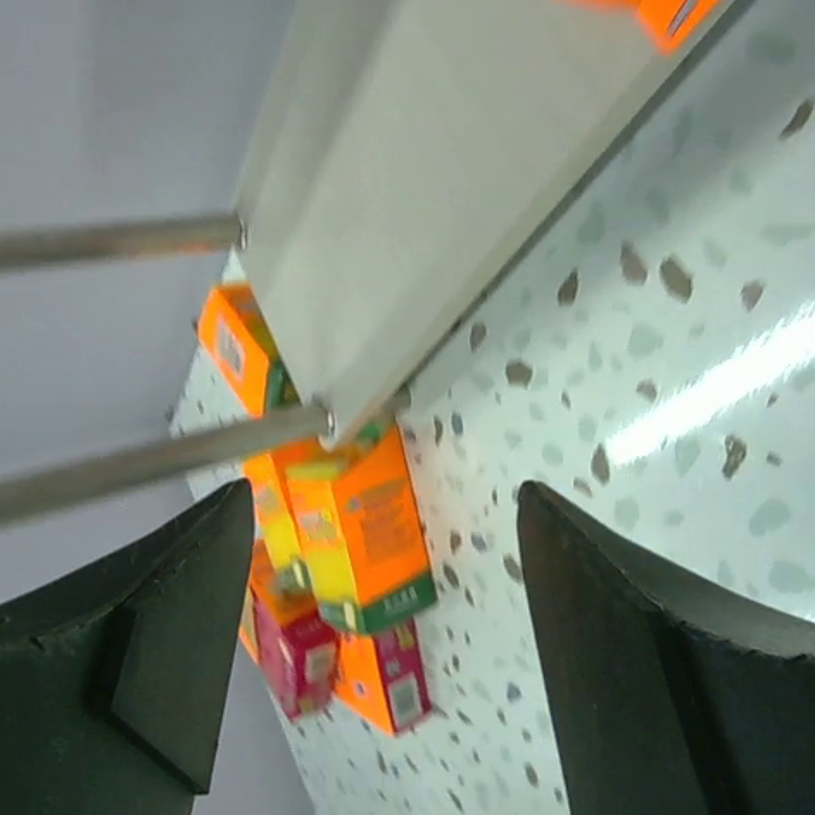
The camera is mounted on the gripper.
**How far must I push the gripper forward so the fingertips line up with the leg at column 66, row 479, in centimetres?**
~12 centimetres

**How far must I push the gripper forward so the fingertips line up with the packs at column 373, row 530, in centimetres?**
~16 centimetres

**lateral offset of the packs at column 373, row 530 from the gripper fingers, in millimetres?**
11 millimetres left

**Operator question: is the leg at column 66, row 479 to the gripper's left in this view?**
Yes

